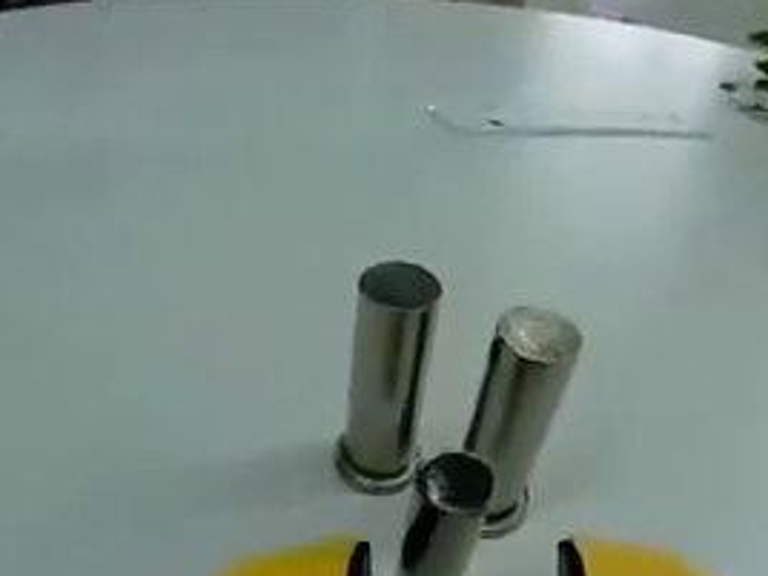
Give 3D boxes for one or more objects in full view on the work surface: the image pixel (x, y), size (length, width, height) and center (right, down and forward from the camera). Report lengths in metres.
- silver metal cylinder: [399, 299]; [0.020, 0.015, 0.064]; [-0.001, 0.028, 0.154] m

